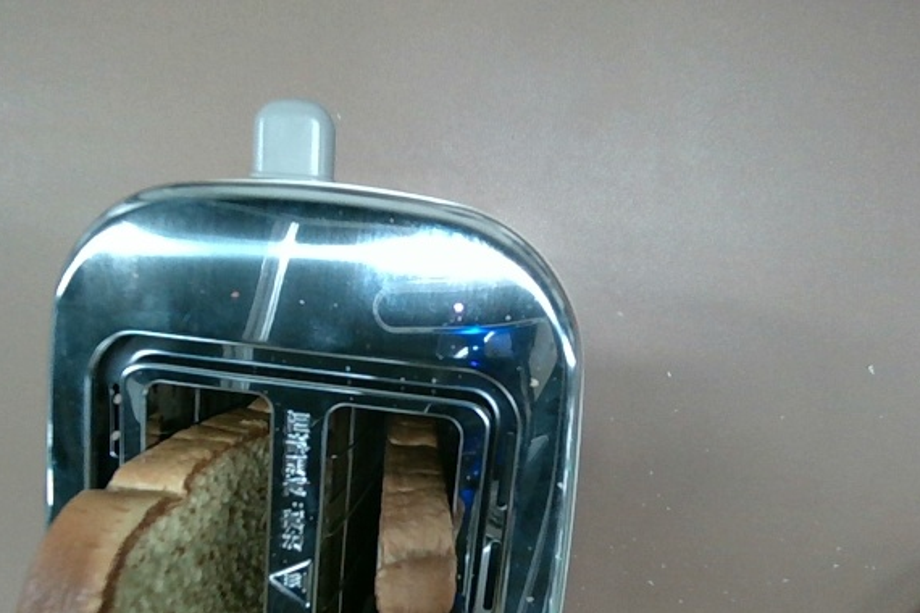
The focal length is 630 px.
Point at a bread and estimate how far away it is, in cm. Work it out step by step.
Pixel: (414, 584)
Edge pixels: (377, 594), (453, 598)
Apparent size = sqrt((453 - 377)^2 + (598 - 594)^2) = 76 px
Real size ≈ 1.7 cm
Depth = focal length * real size / apparent size = 630 * 1.7 / 76 = 14.1 cm
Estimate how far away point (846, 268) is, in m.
0.323
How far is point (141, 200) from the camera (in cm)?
16.7
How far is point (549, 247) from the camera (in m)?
0.334
